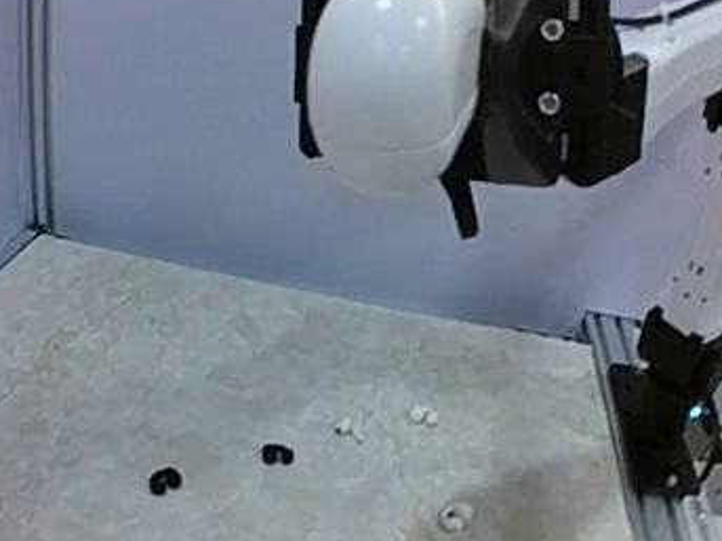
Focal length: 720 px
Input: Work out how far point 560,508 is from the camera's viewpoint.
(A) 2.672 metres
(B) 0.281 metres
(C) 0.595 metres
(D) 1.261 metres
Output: (C)
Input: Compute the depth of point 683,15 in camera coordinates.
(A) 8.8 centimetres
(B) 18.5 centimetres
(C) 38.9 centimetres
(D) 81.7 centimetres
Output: (C)
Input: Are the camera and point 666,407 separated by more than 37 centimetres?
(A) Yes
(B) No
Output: (A)
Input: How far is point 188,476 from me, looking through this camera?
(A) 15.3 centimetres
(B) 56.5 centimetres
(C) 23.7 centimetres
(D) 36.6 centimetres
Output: (B)
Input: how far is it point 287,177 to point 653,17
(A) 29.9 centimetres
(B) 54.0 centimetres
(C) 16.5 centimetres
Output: (B)
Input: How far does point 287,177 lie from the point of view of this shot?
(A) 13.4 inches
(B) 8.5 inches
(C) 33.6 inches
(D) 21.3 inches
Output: (C)
